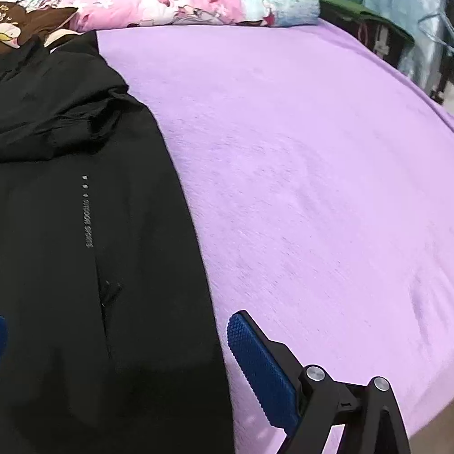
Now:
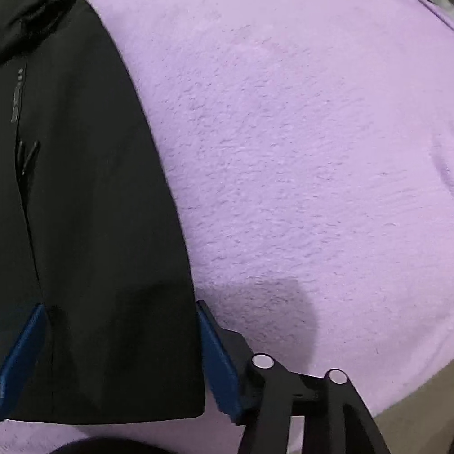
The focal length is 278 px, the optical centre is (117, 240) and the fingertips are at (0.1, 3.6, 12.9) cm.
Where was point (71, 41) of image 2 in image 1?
[137, 160]
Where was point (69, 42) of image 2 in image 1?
[136, 160]
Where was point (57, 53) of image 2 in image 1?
[125, 170]
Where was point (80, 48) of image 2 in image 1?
[147, 171]
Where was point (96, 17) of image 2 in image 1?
[158, 132]
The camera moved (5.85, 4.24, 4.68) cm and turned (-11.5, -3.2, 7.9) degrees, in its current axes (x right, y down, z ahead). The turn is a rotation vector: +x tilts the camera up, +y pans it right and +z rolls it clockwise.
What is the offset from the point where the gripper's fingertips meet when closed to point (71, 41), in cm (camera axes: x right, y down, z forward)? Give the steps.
Same point in image 1: (137, 160)
Lens distortion: too large to triangulate
Depth by eye ≈ 18.5 cm
Right of the camera ≈ -3.9 cm
Down from the camera ≈ -16.5 cm
Offset = (right, down, depth) - fingertips = (-3.9, -16.5, 18.5) - (0.1, 3.6, 12.9) = (-4.0, -20.1, 5.6) cm
Between the fingers? no
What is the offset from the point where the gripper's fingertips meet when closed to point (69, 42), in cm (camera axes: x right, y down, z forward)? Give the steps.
Same point in image 1: (136, 160)
Lens distortion: too large to triangulate
Depth by eye ≈ 18.5 cm
Right of the camera ≈ -4.0 cm
Down from the camera ≈ -16.4 cm
Offset = (right, down, depth) - fingertips = (-4.0, -16.4, 18.5) - (0.1, 3.6, 12.9) = (-4.1, -20.0, 5.6) cm
Between the fingers? no
